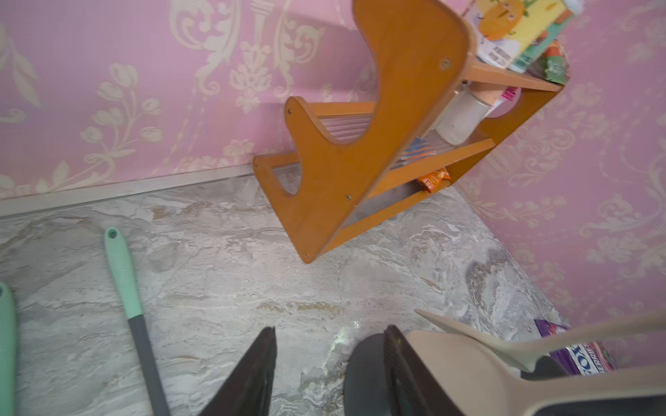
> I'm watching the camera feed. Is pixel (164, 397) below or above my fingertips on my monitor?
below
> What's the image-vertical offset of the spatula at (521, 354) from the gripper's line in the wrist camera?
8.7 centimeters down
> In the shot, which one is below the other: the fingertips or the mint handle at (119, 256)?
the fingertips
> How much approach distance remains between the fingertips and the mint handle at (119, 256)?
14.5 centimeters
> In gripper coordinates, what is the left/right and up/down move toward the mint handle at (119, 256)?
23.6 centimeters left, then 7.8 centimeters down
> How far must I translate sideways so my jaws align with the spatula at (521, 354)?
14.5 centimeters right
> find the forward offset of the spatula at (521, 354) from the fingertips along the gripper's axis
4.7 centimeters
